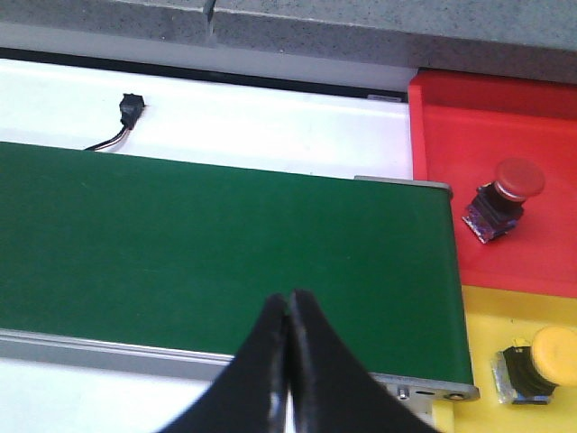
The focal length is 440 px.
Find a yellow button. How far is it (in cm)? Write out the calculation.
Position in the image: (554, 349)
Opposite edges: (554, 327), (554, 382)
Span in pixels = 382 - 327 = 55 px
Actual span ≈ 3.6 cm
Distance from the camera = focal length · actual span / span in pixels = 440 · 3.6 / 55 = 28.8 cm
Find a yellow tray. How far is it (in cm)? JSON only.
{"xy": [501, 316], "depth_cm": 35.3}
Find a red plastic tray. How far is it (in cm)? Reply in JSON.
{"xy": [471, 121], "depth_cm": 48.1}
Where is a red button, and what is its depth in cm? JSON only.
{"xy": [521, 179], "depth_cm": 34.0}
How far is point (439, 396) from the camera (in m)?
0.272
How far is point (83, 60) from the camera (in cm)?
51.5
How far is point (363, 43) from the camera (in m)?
0.433
